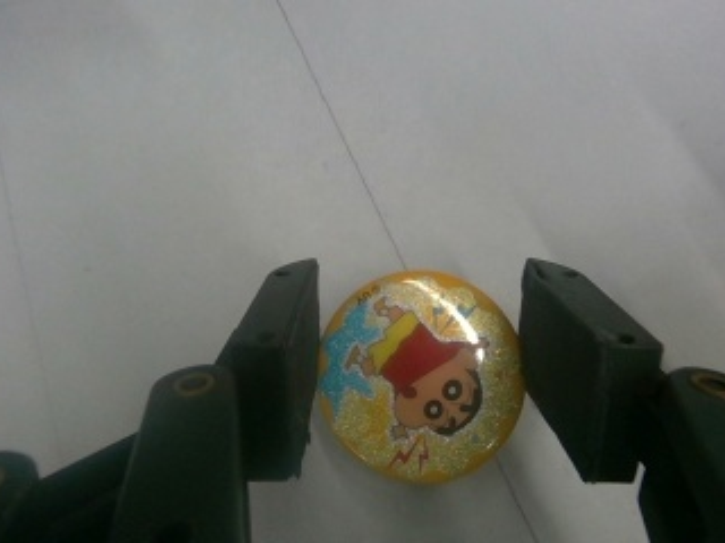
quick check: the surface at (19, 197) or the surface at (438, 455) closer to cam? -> The surface at (438, 455).
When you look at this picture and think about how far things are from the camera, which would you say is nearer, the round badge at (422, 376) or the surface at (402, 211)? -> The round badge at (422, 376).
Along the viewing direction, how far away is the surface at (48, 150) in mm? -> 140 mm.
